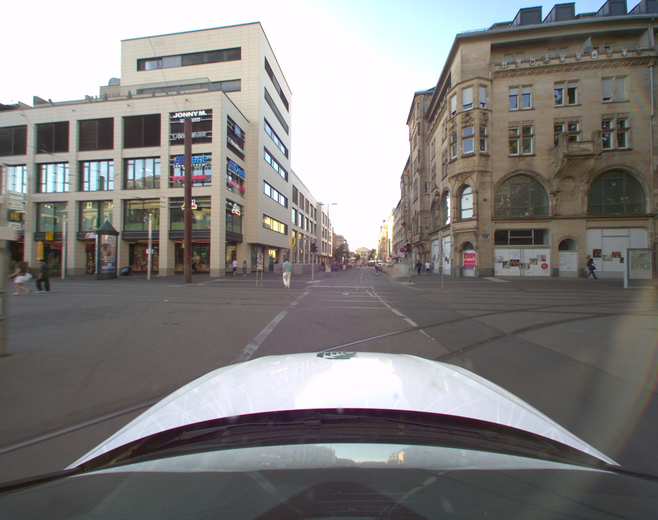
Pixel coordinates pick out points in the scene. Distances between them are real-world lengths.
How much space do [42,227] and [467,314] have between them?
43.3m

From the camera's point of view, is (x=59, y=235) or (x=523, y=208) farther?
(x=59, y=235)

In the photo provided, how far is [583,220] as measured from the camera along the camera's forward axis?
20335mm

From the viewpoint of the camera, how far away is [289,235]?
41.5 m

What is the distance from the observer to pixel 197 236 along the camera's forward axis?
2493 centimetres

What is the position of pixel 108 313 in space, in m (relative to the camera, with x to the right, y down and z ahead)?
(-6.84, 1.65, 7.49)

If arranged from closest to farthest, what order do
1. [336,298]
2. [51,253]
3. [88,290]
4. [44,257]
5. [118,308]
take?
1. [118,308]
2. [336,298]
3. [88,290]
4. [44,257]
5. [51,253]

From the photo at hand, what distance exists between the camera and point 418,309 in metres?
8.64

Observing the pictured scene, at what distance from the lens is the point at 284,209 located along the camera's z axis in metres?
39.2

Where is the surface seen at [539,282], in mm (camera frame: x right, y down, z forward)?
(15508, 1753, 18566)

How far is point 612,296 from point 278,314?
16.5m

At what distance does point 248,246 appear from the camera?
3016 centimetres

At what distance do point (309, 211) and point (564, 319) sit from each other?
58464 mm

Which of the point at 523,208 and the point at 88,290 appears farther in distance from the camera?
the point at 523,208

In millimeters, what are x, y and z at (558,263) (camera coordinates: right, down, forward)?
(18684, 372, 20469)

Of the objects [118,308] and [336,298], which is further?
[336,298]

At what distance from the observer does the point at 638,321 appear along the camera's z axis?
6.88m

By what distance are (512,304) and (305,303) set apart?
8295 millimetres

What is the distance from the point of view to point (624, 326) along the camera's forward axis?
6.12m

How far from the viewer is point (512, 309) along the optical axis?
28.2 ft

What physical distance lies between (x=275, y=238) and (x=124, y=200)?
55.9 ft

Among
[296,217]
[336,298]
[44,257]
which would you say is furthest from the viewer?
[296,217]

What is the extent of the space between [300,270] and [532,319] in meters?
24.8
